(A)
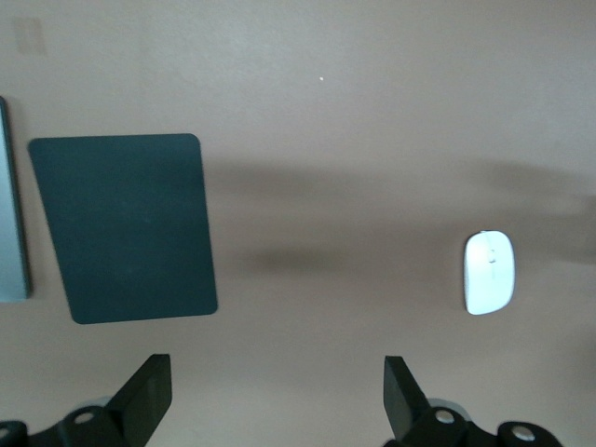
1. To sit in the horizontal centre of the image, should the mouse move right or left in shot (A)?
Left
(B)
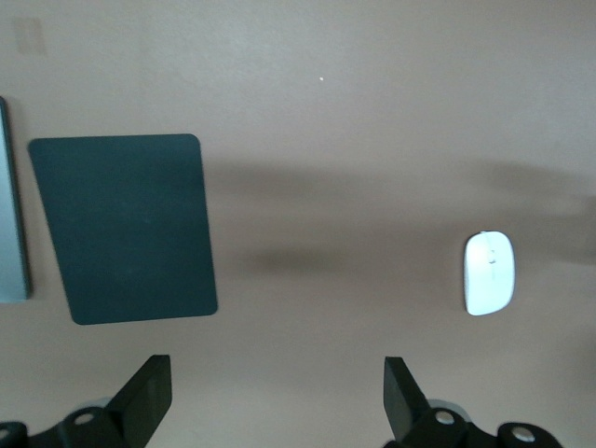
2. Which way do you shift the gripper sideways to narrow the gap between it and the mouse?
Right
